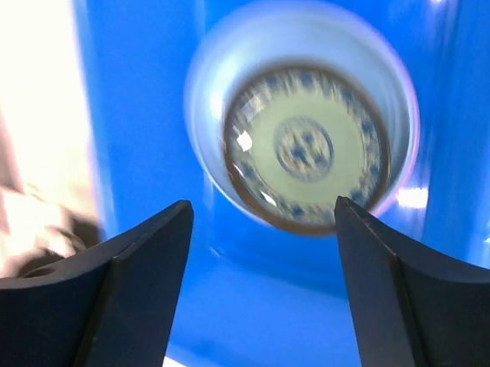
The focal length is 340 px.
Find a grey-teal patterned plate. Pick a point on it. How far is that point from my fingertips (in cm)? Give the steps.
Where the fingertips would meet: at (263, 205), depth ~ 14.9 cm
Grey-teal patterned plate: at (307, 143), depth ~ 30.6 cm
Forward = object depth - fingertip depth = 30.6 - 14.9 = 15.7 cm
Right of the fingertips ~ 3.3 cm
Down from the fingertips ~ -3.5 cm
Total distance = sqrt(forward**2 + right**2 + down**2) = sqrt(15.7**2 + 3.3**2 + (-3.5)**2) = 16.4 cm
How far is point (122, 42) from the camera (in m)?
0.29
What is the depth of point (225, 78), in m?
0.31
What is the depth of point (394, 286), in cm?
7.6
